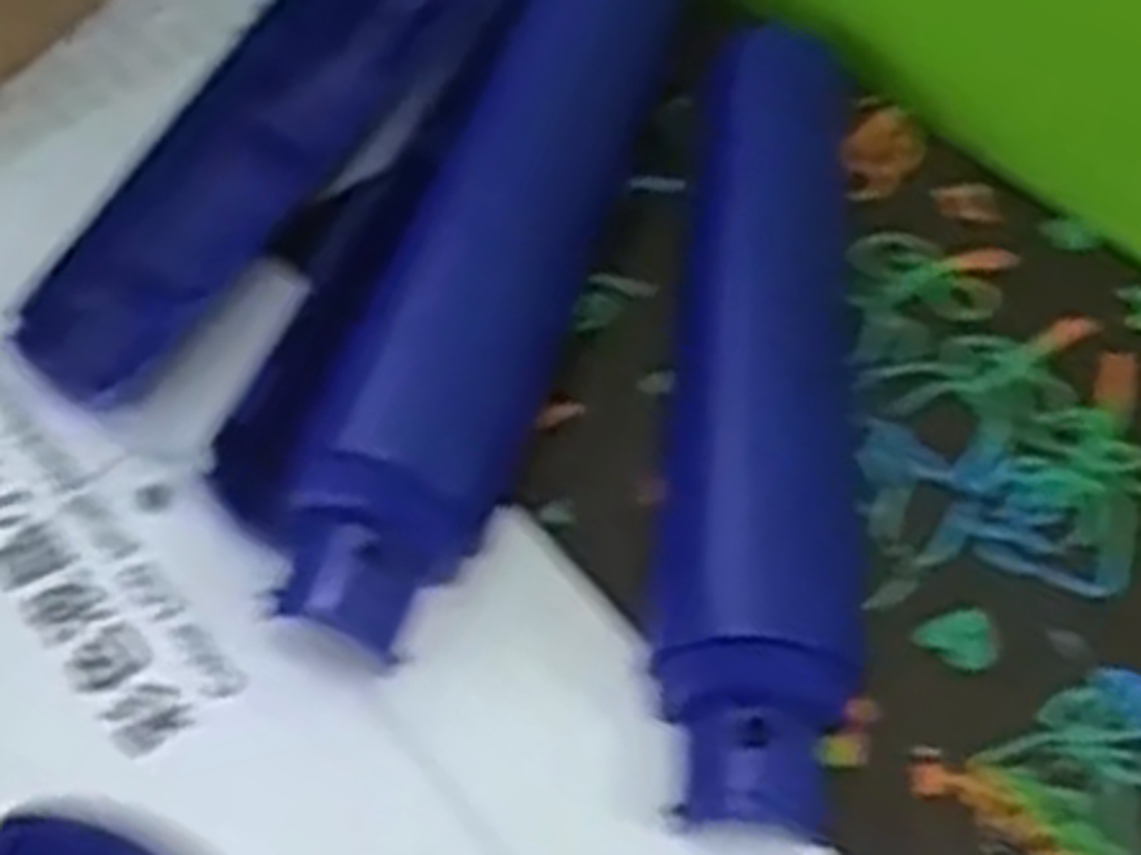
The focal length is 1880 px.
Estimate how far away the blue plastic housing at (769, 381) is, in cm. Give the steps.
Opposite edges: (744, 27), (774, 828)
Actual size ≈ 15.2 cm
Size in pixels = √((774 - 744)² + (828 - 27)²) = 802 px
Distance from the camera = focal length × actual size / size in pixels = 1880 × 15.2 / 802 = 35.6 cm
